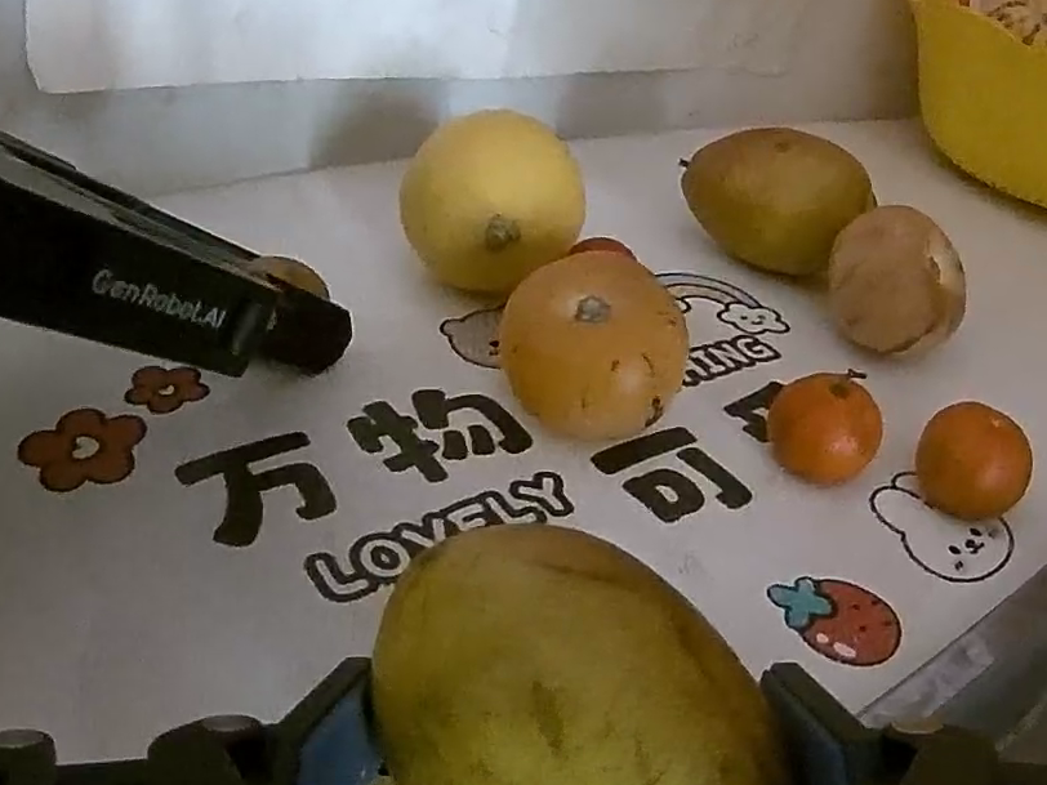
Input: For someone standing behind the camera and looking the same way, is the orange fruit at (823, 416) to their left or right?
Output: Right
Input: If the wrist camera rolled 180 degrees about its lens axis, on which side of the large yellow-green oval fruit at (565, 719) would the orange fruit at (823, 416) appear, right or left?
Output: Left
